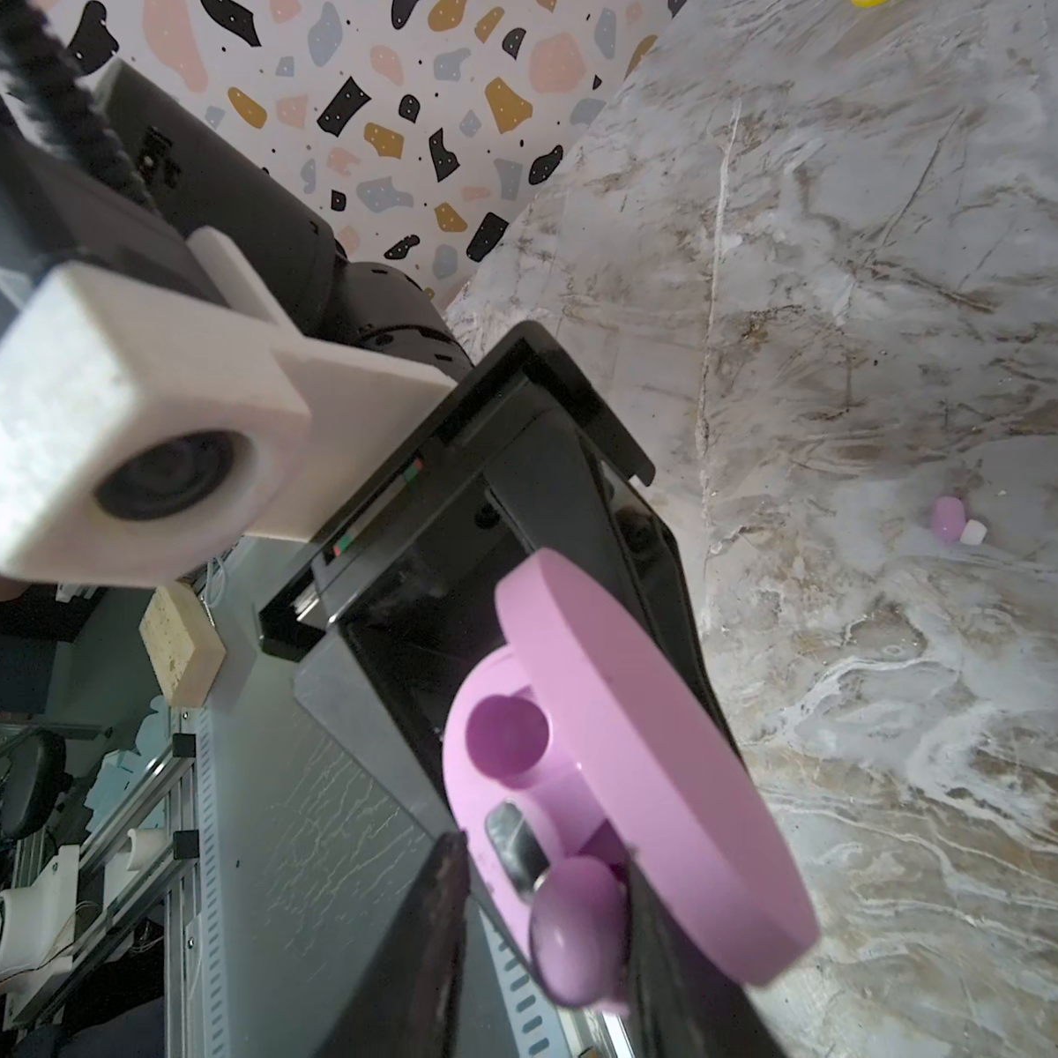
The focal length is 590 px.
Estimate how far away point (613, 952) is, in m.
0.090
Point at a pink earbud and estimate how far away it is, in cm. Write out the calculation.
Position in the image: (580, 923)
Edge pixels: (574, 1007), (581, 857)
Size in the image = √((581 - 574)² + (1007 - 857)²) = 150 px
Physical size ≈ 2.3 cm
Distance = focal length · physical size / size in the image = 590 · 2.3 / 150 = 9.0 cm
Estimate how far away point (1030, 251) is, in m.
0.324
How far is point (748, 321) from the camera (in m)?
0.422
